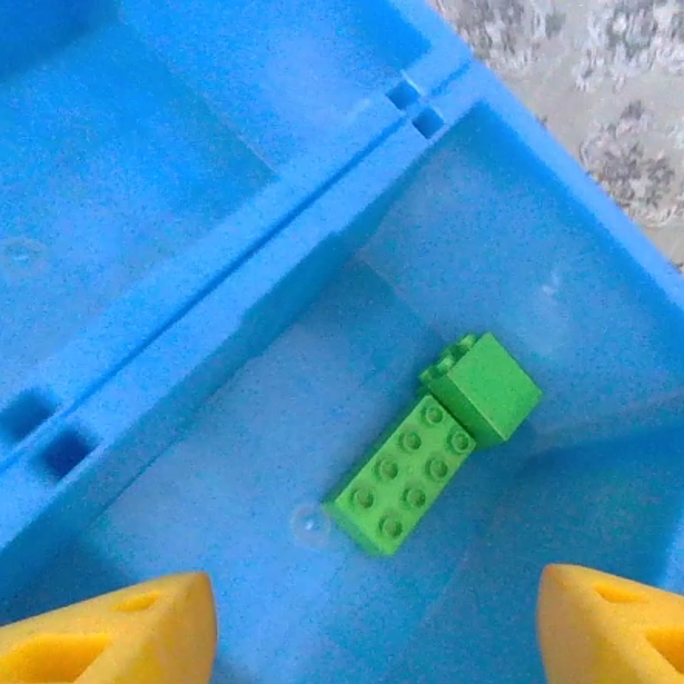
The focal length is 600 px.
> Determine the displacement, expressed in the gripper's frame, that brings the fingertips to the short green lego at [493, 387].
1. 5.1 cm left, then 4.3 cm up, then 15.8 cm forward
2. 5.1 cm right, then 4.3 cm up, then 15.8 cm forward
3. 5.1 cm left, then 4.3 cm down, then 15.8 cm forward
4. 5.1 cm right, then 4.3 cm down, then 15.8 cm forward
4.
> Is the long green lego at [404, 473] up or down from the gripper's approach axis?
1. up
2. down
2.
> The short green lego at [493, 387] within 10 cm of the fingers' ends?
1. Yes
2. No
2.
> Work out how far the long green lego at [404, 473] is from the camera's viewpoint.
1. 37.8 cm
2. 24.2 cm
2.
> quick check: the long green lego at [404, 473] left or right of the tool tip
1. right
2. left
1.
